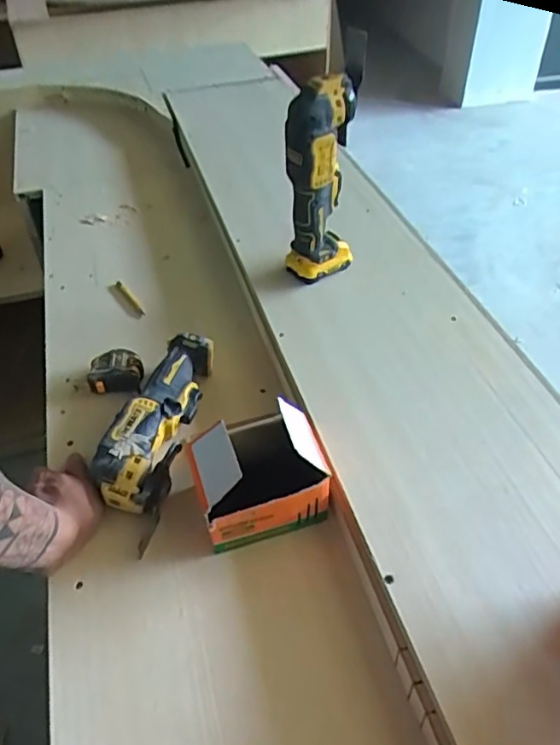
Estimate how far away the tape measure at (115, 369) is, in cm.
78.7
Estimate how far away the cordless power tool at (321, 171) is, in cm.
78.2
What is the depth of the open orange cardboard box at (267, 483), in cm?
62.3
